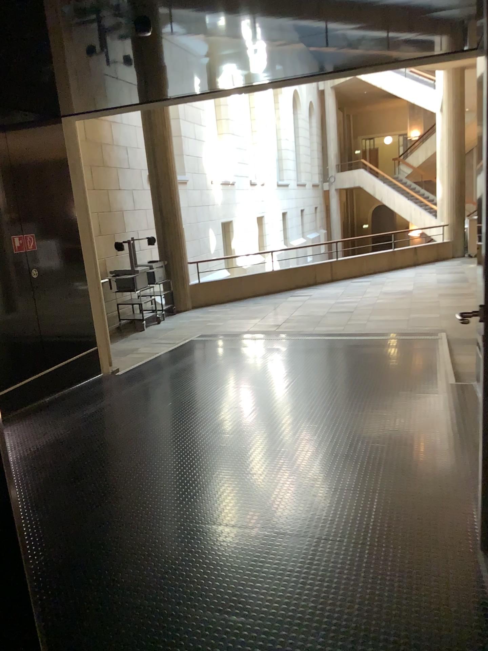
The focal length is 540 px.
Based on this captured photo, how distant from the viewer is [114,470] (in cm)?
351

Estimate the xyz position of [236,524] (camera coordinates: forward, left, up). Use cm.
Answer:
(277, 3, -105)

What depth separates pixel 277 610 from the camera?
2.11 metres

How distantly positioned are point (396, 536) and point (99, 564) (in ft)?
4.55

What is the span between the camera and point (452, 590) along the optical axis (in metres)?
2.16

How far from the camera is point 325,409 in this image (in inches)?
171

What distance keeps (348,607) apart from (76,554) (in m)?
1.28

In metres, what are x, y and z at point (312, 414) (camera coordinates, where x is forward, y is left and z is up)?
(4.27, -0.55, -0.76)

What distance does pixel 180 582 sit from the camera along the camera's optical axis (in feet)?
7.60

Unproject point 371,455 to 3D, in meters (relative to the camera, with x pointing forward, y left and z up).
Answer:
(3.49, -0.83, -0.88)

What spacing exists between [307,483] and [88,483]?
1.34m

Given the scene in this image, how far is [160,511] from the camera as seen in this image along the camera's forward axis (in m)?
2.94

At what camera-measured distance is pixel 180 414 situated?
4.39 meters

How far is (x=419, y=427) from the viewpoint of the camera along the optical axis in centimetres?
381

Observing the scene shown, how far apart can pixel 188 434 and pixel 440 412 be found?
1.88 m

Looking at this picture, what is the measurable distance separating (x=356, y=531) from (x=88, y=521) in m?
1.38

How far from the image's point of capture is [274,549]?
2.52 m
